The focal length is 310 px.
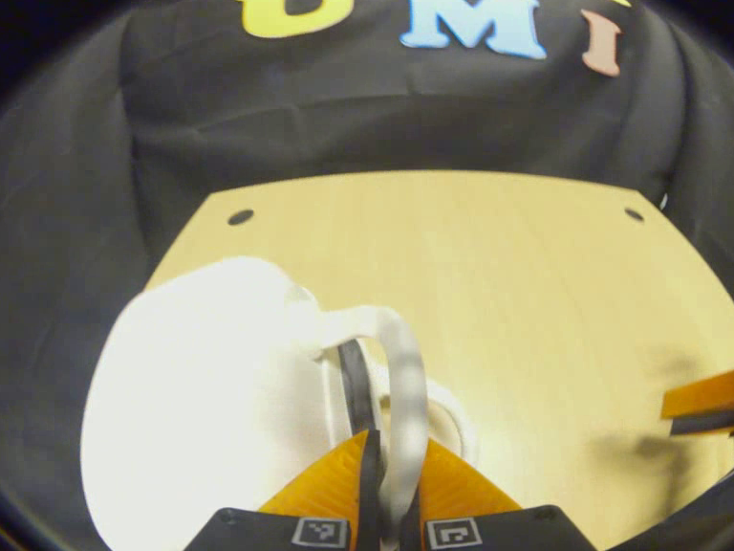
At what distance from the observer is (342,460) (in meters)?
0.105

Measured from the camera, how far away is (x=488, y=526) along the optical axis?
0.165 ft

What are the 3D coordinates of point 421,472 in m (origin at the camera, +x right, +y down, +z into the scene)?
(0.020, 0.086, 0.095)

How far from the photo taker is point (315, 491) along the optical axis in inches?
3.18

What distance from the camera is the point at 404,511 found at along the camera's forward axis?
0.072 m

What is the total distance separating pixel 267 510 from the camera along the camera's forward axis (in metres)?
0.068

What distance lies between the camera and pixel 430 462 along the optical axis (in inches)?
4.02

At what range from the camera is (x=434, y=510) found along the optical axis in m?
0.068

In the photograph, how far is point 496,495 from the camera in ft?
0.231

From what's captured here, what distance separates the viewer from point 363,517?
0.210ft
